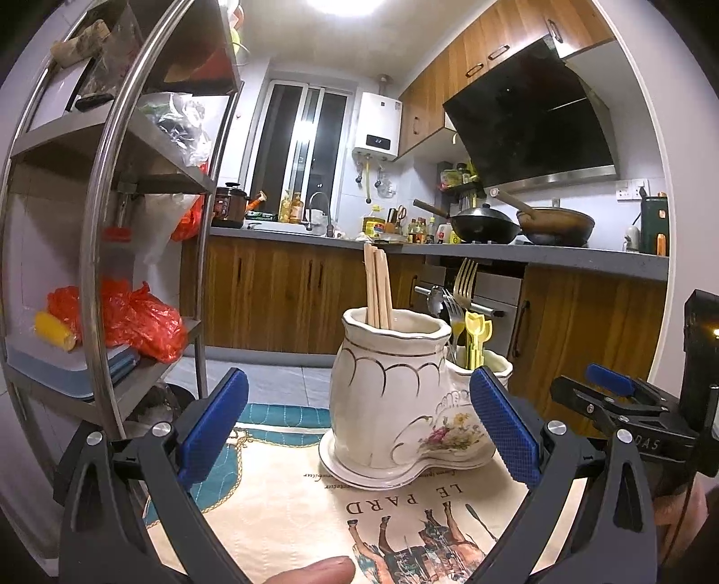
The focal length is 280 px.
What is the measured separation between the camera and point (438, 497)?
19.2 centimetres

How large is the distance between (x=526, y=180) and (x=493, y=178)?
239 millimetres

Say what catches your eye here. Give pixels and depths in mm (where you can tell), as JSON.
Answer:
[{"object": "steel shelf rack", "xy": [96, 224]}, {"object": "gold fork", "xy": [466, 279], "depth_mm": 313}, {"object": "printed cloth", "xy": [292, 508], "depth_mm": 167}, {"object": "white ceramic double holder", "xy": [387, 404], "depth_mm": 176}]

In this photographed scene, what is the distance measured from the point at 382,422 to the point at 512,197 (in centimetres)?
81.1

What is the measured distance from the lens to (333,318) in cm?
163.5

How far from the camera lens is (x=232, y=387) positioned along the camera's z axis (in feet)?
0.323

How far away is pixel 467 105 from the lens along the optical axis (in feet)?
3.762

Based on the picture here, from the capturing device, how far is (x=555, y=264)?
503 mm

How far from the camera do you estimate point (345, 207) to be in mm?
2101

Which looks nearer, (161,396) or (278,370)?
(161,396)

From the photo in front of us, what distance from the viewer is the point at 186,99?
37.1cm

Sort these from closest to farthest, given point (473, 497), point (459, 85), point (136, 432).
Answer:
1. point (473, 497)
2. point (136, 432)
3. point (459, 85)

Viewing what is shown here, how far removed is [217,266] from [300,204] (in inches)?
36.38

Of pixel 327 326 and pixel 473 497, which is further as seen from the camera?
pixel 327 326

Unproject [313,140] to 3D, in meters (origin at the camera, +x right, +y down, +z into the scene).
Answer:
(-0.361, -1.314, 2.081)

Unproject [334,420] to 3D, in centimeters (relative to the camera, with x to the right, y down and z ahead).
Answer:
(-1.8, 10.2, 20.9)

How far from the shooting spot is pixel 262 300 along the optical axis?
1.513 metres

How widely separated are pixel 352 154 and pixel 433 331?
2.140m
